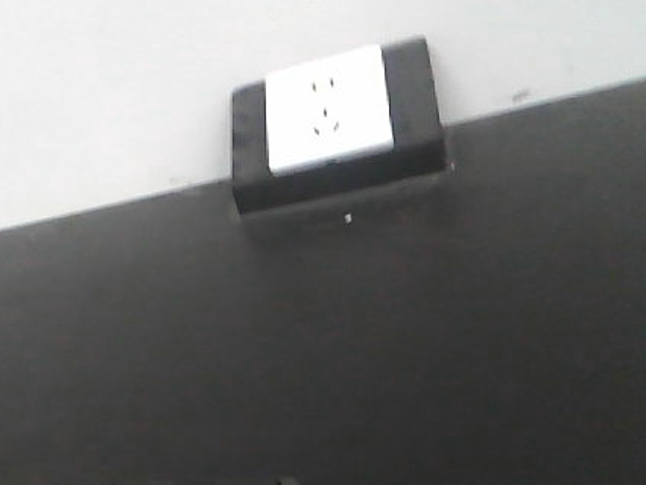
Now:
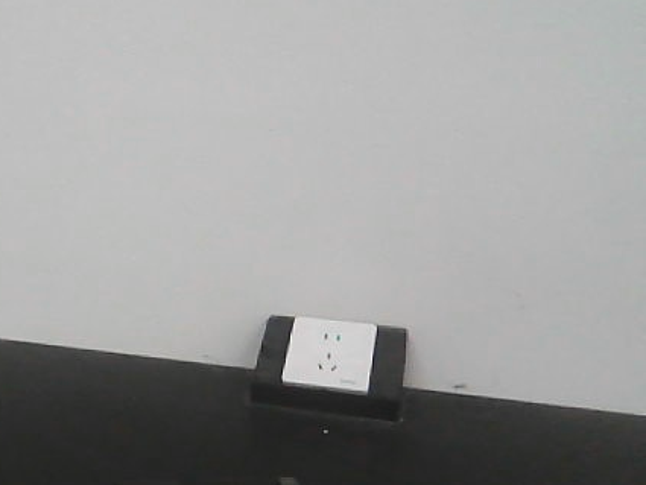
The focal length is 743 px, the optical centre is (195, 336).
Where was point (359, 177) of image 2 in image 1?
out of view
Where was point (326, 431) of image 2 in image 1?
[349, 217]
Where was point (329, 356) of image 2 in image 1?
[325, 113]
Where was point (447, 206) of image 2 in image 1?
out of view
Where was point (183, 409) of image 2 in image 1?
[154, 254]
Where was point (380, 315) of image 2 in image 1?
[384, 27]
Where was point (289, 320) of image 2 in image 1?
[258, 85]
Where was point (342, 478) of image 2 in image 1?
[387, 271]
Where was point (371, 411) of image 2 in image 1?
[406, 168]
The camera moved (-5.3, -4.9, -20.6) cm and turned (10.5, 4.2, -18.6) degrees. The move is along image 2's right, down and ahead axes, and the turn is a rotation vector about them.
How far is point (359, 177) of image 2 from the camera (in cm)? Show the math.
Match in image 1: out of view, so can't triangulate
Depth ≈ 74.4 cm
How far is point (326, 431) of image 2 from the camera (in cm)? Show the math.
Match in image 1: (349, 217)
Lens distortion: small
Without the rotation = (349, 217) rotated by (-10.5, -4.2, 18.6) degrees = (300, 398)
Parallax in y = 398 − 431 = -33 px
Pixels from centre = 398 − 336 = 62 px
Depth = (focal length × move down − pixels from centre × move ahead) / parallax = (743 × (-4.9) − 62 × (-20.6)) / (-33) = (-3640.7 − (-1277.2)) / (-33) = -2363.5 / (-33) = 71.6 cm
